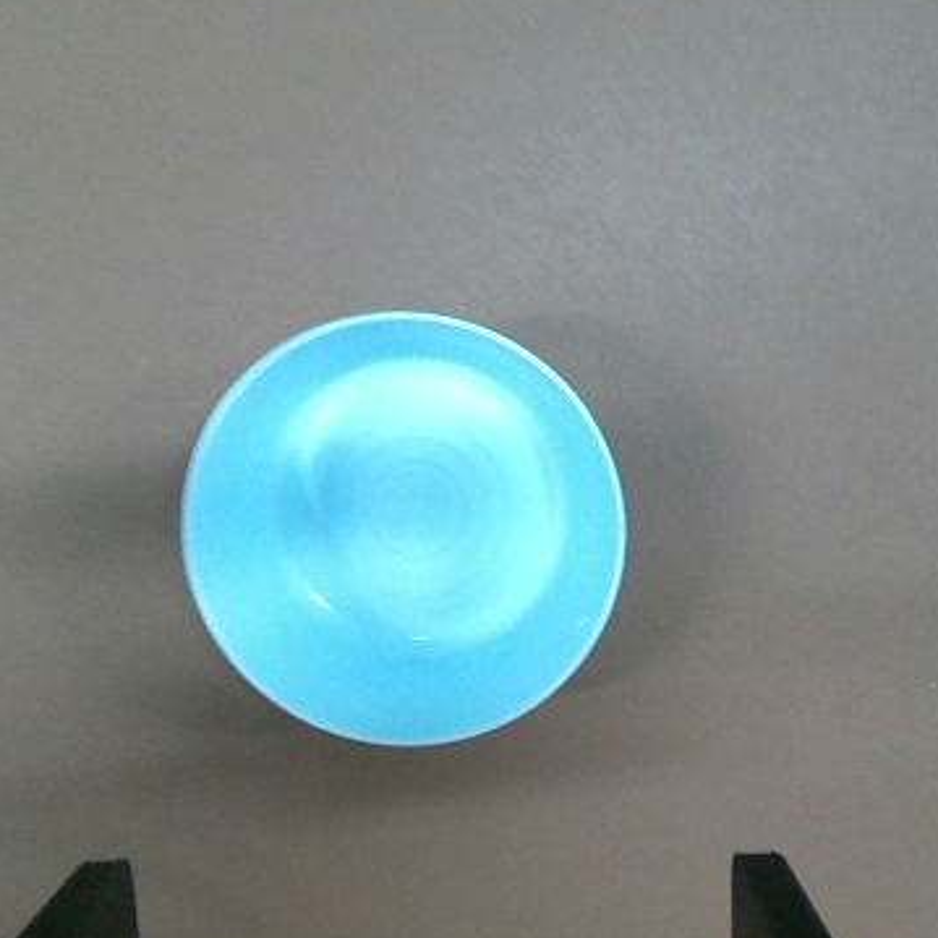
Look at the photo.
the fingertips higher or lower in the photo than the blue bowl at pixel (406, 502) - lower
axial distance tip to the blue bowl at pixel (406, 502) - 16.5cm
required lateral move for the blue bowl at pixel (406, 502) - left
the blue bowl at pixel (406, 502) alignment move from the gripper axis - 1.8cm to the left; 4.4cm up
